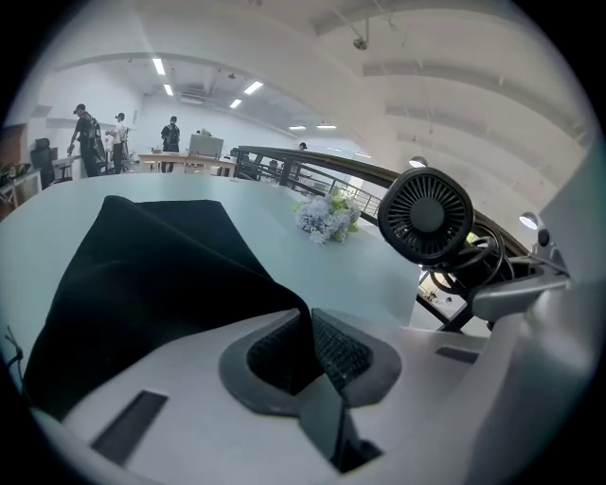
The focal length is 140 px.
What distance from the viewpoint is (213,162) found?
144.5 centimetres

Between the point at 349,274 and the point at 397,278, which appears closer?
the point at 349,274

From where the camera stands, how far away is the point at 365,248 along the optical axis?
35.6 centimetres

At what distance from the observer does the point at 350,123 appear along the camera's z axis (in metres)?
2.833

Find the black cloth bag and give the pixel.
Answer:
[142,283]

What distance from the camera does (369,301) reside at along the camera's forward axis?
0.181 meters

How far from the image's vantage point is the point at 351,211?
31.4 cm

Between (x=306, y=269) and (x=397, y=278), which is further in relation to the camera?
(x=397, y=278)

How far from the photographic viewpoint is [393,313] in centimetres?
17.3

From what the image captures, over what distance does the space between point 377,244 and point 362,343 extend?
402 millimetres

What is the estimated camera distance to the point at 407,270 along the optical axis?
32.2 cm

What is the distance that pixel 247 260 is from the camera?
181mm

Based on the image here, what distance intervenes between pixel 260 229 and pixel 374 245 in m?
0.324

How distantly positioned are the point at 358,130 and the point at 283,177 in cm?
348.0

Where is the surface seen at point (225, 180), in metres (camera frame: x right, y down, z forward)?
(-0.334, -0.261, 0.539)

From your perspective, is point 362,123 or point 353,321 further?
point 362,123

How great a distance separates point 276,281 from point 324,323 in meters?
0.089

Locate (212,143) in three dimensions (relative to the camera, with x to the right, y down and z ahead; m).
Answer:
(-1.144, -1.227, 1.399)
